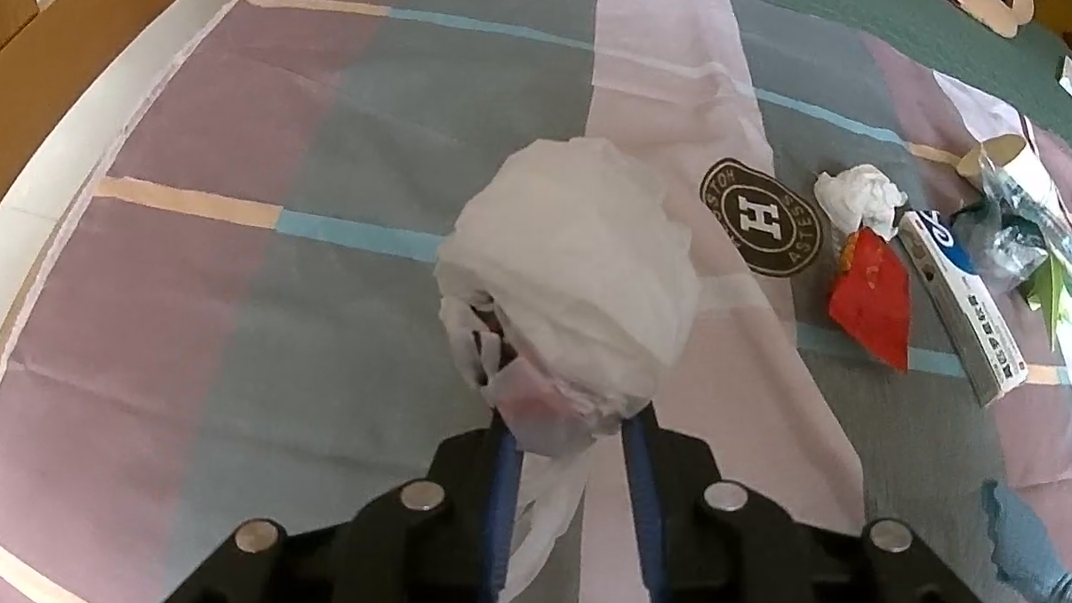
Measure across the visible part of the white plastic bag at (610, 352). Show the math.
Actual size ~ 4.3 cm
Endpoints: (470, 385), (689, 335)
Size in the image = sqrt((689 - 470)**2 + (385 - 335)**2) = 225 px
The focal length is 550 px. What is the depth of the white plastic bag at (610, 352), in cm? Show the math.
Distance = focal length * actual size / size in the image = 550 * 4.3 / 225 = 10.5 cm
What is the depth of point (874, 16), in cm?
58.2
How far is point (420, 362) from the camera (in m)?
0.217
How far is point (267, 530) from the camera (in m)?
0.066
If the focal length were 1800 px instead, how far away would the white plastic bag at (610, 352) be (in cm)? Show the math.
Distance = focal length * actual size / size in the image = 1800 * 4.3 / 225 = 34.4 cm
